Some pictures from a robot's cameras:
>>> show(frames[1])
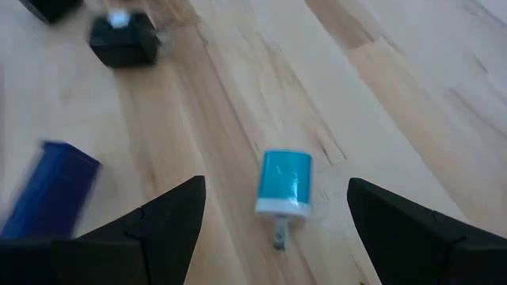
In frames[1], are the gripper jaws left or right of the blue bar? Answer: Right
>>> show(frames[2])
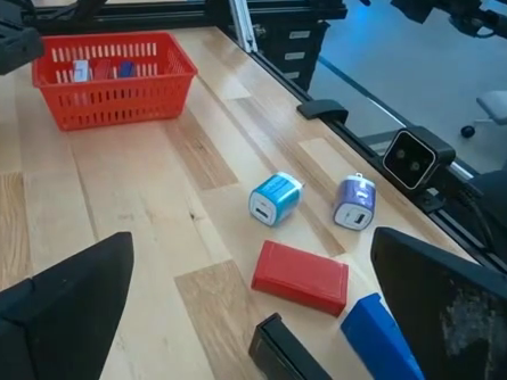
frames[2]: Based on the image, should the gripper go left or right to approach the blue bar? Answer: Right
